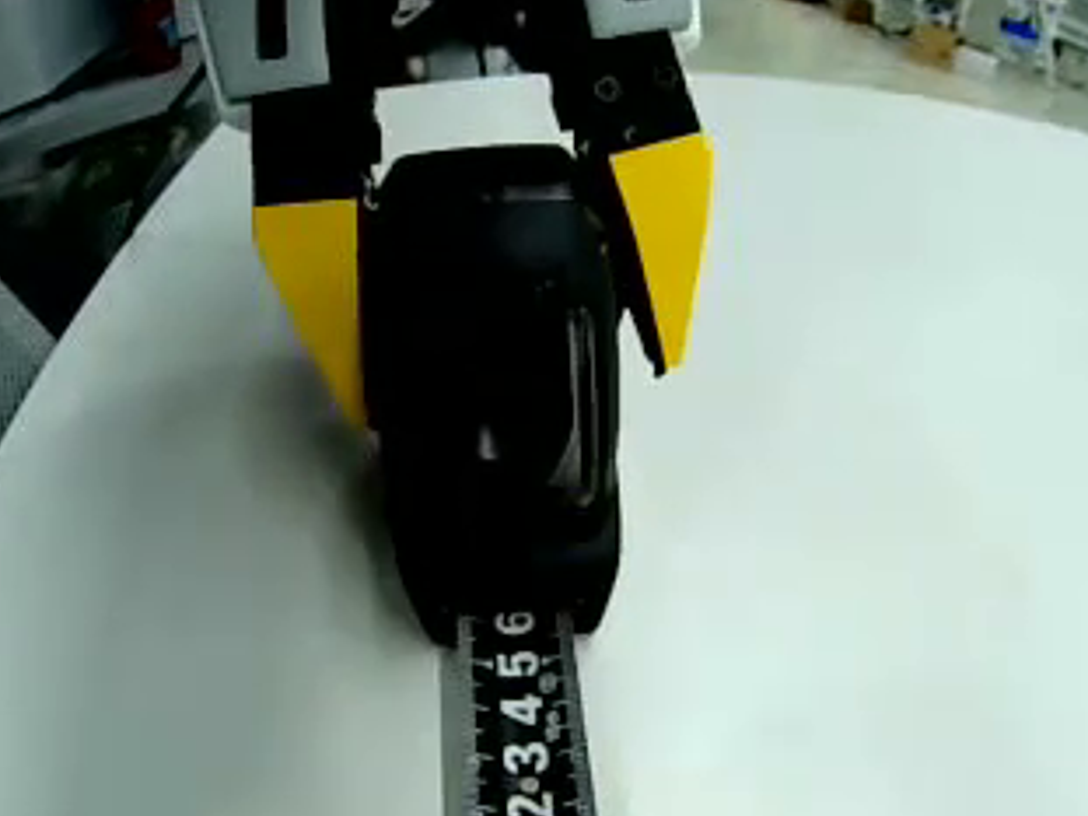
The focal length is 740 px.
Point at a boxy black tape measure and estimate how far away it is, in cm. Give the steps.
Pixel: (526, 789)
Edge pixels: (466, 783), (591, 767)
Size in pixels = sqrt((591 - 466)^2 + (783 - 767)^2) = 126 px
Real size ≈ 2.3 cm
Depth = focal length * real size / size in pixels = 740 * 2.3 / 126 = 13.5 cm
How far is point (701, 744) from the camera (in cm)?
14.0
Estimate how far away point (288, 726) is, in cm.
14.4
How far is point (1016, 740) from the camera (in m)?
0.133
